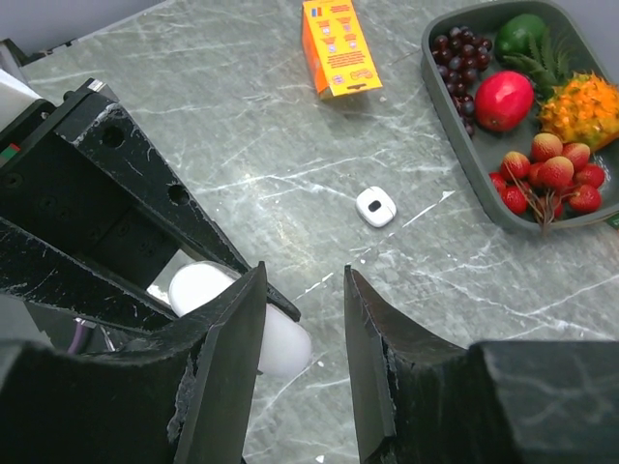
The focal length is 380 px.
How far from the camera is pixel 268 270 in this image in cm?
50.1

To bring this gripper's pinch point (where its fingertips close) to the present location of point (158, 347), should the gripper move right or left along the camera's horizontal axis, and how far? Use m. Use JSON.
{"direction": "left", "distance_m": 0.026}

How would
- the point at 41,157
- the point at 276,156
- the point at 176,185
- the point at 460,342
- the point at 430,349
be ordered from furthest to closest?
the point at 276,156 → the point at 460,342 → the point at 176,185 → the point at 41,157 → the point at 430,349

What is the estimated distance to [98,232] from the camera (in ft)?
0.524

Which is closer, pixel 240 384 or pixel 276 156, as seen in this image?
pixel 240 384

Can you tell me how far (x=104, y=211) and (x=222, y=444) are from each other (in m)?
0.113

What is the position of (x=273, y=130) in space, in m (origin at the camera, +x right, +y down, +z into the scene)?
(-0.063, -0.145, 0.557)

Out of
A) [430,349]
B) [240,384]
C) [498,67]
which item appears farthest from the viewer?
[498,67]

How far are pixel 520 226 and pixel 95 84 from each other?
490 millimetres

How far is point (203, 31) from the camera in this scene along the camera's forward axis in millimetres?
595

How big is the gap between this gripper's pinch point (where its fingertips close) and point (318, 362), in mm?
357

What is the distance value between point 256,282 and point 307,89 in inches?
19.97

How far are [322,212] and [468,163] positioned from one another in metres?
0.216

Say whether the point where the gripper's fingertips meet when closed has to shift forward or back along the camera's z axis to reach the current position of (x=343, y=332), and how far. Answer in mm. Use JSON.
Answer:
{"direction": "forward", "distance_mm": 337}

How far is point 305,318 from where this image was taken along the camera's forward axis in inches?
19.20

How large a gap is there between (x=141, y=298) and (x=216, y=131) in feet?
1.442

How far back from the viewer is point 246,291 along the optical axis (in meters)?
0.116

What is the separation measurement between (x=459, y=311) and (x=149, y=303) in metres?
0.446

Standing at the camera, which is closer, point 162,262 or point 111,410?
point 111,410

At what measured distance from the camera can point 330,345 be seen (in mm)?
481

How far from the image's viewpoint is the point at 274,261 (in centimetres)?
50.5

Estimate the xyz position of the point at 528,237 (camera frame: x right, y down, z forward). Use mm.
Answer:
(305, 11, 544)

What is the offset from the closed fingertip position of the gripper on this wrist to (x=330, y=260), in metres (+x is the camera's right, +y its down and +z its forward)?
(0.024, 0.023, 0.362)

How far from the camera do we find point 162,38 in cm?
58.5

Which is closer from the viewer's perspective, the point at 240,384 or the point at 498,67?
the point at 240,384

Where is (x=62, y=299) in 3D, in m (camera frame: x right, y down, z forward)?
(-0.090, 0.025, 0.133)

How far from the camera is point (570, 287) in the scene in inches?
20.79
